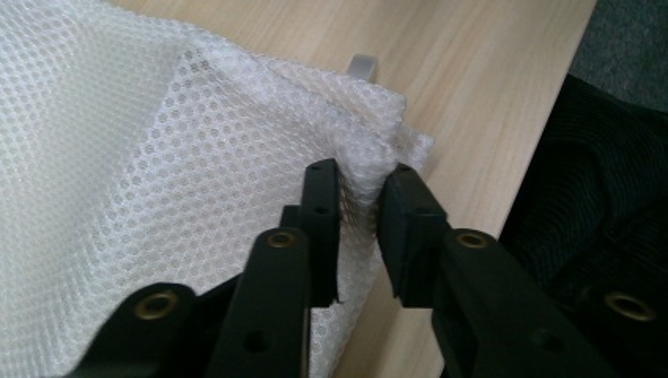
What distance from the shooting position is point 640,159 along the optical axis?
5.95 inches

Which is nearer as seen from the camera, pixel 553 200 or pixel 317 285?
pixel 317 285

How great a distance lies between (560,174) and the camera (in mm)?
148

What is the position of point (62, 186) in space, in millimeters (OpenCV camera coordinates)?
(-127, -1, 158)

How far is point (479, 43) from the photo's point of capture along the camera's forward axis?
0.159m

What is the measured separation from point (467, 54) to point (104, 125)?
0.168 meters

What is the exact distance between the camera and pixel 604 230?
147 millimetres

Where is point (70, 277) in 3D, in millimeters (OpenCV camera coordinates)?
(-104, 35, 133)

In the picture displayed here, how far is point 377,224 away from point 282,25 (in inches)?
4.75

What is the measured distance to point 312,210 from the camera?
0.081m

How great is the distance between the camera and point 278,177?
13.3cm

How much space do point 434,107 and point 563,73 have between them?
0.059 m

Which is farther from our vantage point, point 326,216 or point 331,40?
point 331,40

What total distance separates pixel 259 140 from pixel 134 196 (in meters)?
0.050

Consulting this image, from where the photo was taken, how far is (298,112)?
0.119 meters

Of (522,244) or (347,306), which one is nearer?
(347,306)

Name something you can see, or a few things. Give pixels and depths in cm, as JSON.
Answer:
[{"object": "cloth", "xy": [156, 156], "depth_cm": 12.8}]

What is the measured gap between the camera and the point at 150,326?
0.054 metres
